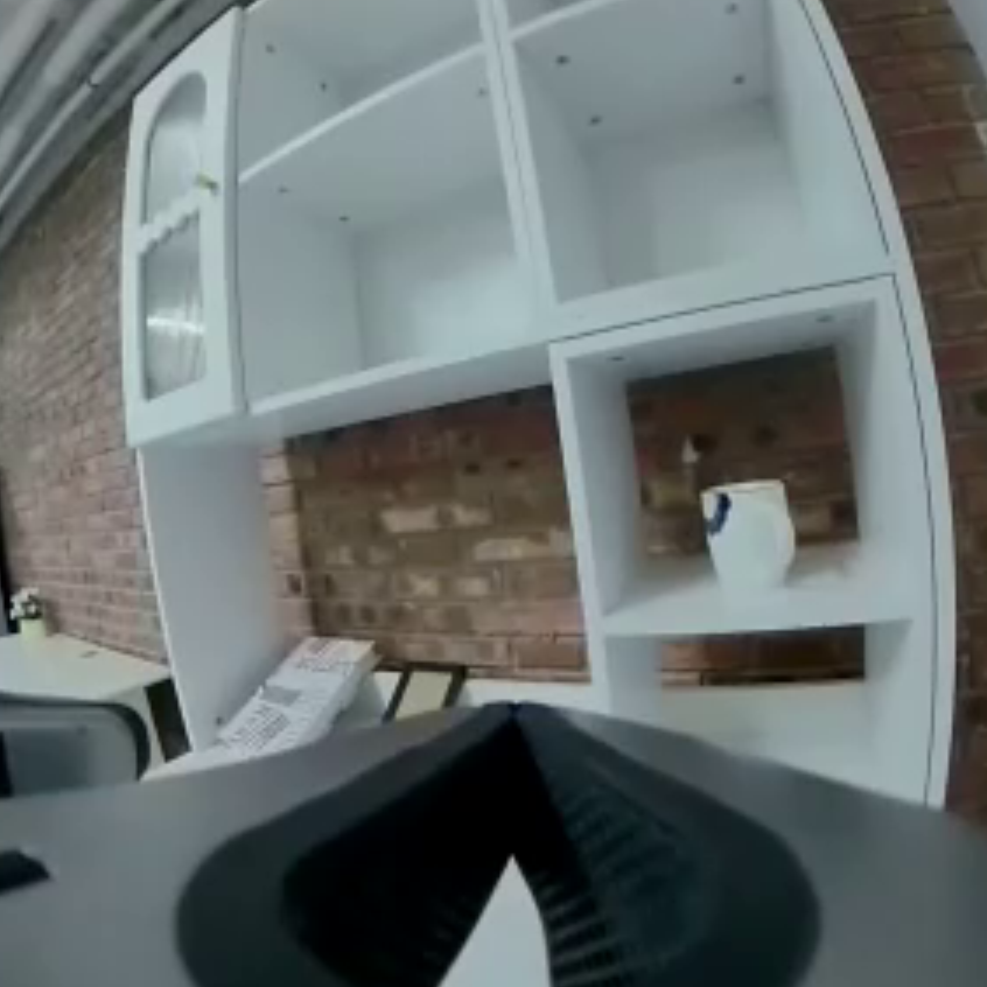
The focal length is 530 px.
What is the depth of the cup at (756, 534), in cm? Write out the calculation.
Actual span ≈ 7.8 cm
Edges: (707, 543), (793, 529)
Apparent span = √((793 − 707)² + (543 − 529)²) = 87 px
Distance from the camera = focal length × actual span / apparent span = 530 × 7.8 / 87 = 47.5 cm
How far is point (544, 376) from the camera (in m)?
0.654
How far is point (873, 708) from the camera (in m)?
0.503
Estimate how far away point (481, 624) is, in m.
0.857
